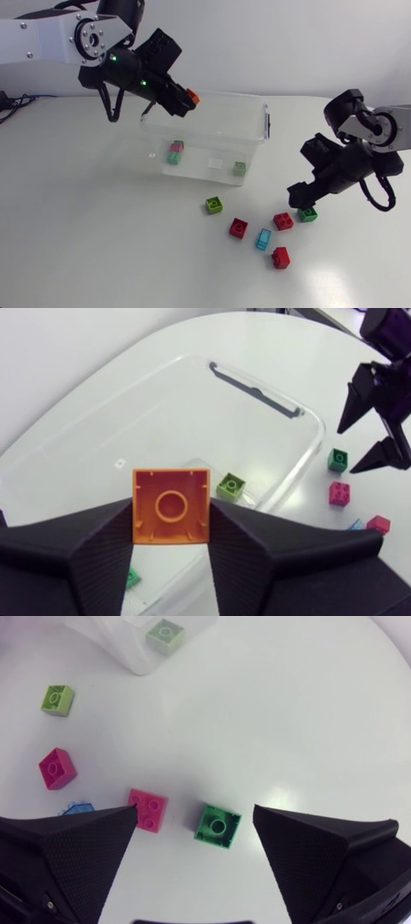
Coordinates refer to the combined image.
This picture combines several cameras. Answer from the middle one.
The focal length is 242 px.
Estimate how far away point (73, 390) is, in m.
0.56
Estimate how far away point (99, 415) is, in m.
0.24
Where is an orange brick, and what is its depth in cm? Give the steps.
Location: (171, 505)
Edges: (170, 467), (170, 543)
Size in the image = 543 − 467 = 76 px
Actual size ≈ 3.2 cm
Depth = focal length × actual size ÷ size in the image = 242 × 3.2 ÷ 76 = 10.2 cm
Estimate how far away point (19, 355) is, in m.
0.42
